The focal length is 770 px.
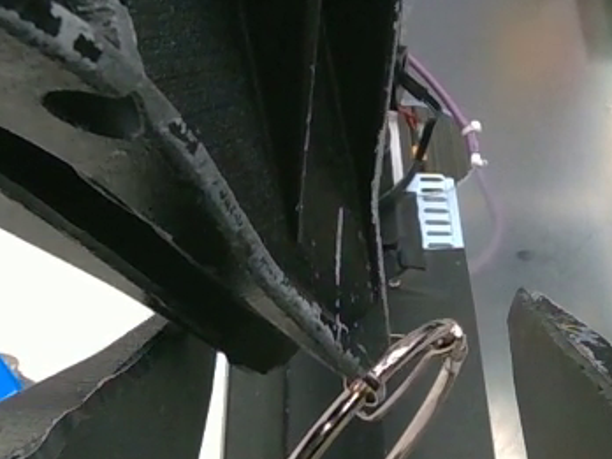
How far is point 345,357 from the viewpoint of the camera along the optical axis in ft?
0.416

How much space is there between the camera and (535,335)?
0.124 m

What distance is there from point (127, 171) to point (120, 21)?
0.018 meters

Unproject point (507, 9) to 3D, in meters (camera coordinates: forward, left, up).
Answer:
(0.705, -0.191, 0.208)

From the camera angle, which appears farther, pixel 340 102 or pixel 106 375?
pixel 340 102

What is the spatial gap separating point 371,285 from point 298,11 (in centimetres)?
5.2

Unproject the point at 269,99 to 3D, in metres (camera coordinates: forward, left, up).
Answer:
(0.107, 0.005, 0.018)

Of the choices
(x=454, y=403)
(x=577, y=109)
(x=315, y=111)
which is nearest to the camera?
(x=315, y=111)

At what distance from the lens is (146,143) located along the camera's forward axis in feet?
0.258

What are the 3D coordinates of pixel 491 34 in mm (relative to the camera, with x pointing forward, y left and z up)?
(684, -171, 179)

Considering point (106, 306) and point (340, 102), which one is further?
point (106, 306)

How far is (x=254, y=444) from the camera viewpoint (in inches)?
18.63

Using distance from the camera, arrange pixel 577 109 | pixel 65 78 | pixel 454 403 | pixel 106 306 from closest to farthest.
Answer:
pixel 65 78, pixel 454 403, pixel 106 306, pixel 577 109

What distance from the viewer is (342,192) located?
0.412 feet

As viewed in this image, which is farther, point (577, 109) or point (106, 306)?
point (577, 109)

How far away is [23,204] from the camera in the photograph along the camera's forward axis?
98 mm

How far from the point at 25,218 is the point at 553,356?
2.98 inches

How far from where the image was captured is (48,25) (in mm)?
63

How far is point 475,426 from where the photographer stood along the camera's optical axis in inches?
18.57

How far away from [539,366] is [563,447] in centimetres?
1.7

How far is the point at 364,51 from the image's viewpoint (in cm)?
11.9

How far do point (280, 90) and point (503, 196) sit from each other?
495 mm

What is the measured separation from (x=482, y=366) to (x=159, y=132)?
0.448 m
